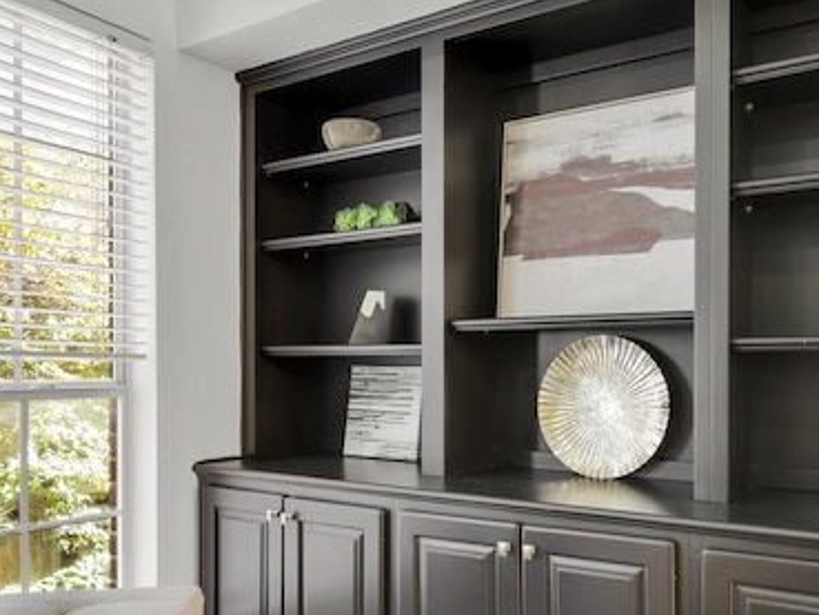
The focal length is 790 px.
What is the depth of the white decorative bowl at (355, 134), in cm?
286.3
